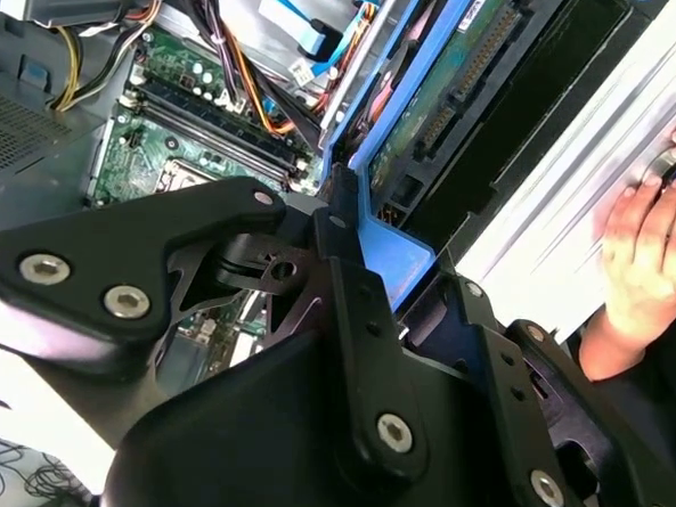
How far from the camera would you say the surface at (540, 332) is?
0.121m
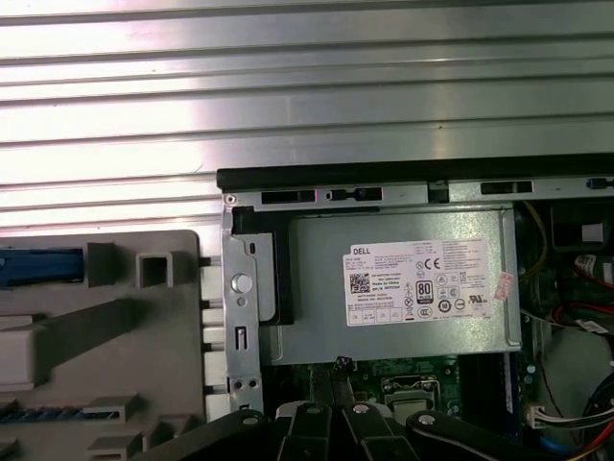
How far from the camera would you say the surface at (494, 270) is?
0.200m
